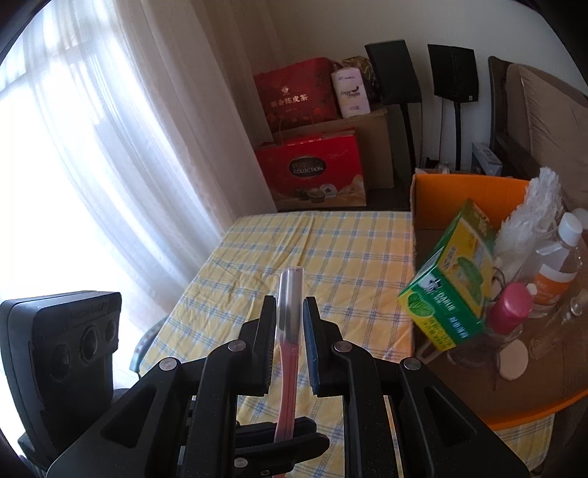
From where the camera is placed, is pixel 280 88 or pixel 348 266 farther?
pixel 280 88

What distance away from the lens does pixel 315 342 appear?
0.084 m

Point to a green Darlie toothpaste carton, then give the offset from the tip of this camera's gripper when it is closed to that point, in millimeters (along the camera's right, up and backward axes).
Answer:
(452, 291), offset (94, 9, 25)

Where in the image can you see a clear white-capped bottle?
[562, 250]

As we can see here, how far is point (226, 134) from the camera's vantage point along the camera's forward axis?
1.643 ft

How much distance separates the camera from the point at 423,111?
2.317 feet

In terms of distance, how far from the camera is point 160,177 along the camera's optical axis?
1.361ft

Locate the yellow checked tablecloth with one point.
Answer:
[331,250]

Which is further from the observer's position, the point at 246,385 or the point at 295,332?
the point at 295,332

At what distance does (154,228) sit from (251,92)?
49.6 centimetres

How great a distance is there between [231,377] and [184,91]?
530 millimetres

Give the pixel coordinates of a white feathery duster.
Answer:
(529, 221)

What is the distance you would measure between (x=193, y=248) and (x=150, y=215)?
0.142 m

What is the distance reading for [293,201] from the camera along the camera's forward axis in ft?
2.498

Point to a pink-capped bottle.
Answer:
(511, 305)

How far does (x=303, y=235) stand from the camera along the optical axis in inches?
15.40

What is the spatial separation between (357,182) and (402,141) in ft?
1.333

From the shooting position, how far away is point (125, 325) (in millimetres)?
470

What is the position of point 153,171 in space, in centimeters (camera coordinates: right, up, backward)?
(-28.5, 15.4, -40.1)

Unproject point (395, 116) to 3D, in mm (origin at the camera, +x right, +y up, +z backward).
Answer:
(437, 520, -742)

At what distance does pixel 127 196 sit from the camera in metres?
0.406

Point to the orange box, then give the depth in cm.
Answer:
[463, 191], 24.2 cm

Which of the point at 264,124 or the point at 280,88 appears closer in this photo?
the point at 280,88
